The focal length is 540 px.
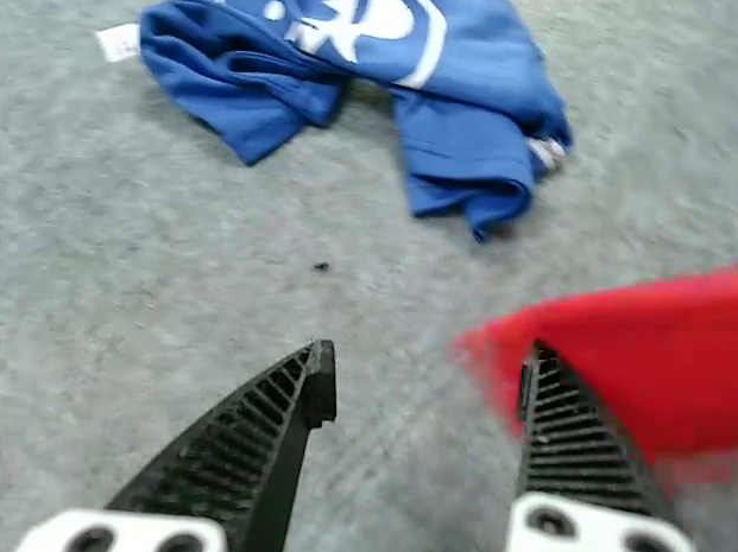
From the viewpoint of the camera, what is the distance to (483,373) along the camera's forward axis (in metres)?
0.223

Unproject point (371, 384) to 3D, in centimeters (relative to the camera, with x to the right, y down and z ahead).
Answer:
(0.1, 4.4, 22.0)

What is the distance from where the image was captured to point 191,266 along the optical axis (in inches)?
9.83

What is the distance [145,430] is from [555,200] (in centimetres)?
21.0

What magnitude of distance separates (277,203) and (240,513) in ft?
0.657

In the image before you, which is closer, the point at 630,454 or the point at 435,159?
the point at 630,454

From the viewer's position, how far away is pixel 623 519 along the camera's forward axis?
75 millimetres

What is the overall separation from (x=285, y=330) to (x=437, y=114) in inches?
5.11

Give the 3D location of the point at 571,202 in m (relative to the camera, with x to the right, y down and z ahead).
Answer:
(0.097, -0.035, 0.263)

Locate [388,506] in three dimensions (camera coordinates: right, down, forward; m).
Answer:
(0.007, 0.085, 0.203)

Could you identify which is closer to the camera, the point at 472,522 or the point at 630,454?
the point at 630,454

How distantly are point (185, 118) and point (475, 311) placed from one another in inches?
7.48

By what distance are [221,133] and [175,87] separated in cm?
3.5

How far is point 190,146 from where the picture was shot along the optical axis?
28.6 cm

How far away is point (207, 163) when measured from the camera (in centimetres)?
28.1

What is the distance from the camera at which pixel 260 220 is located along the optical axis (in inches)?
10.31

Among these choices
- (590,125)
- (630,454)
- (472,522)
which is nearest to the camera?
(630,454)

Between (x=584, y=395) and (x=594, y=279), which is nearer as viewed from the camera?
(x=584, y=395)

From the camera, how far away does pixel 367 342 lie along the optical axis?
0.750 ft

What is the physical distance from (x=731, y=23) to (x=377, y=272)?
26.6cm

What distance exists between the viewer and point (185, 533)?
7.3 centimetres

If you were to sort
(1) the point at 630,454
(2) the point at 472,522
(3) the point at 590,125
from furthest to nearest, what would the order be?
(3) the point at 590,125
(2) the point at 472,522
(1) the point at 630,454

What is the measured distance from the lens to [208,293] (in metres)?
0.242
